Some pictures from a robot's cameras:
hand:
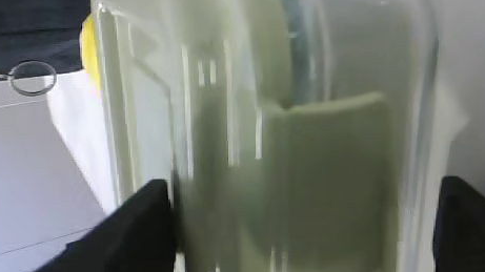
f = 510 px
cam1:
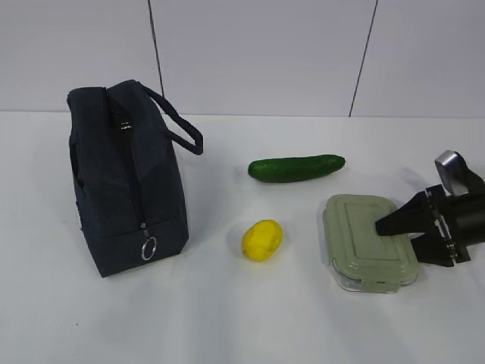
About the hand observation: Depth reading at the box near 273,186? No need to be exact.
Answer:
88 mm
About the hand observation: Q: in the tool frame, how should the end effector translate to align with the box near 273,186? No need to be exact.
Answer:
5 mm to the left, 24 mm up
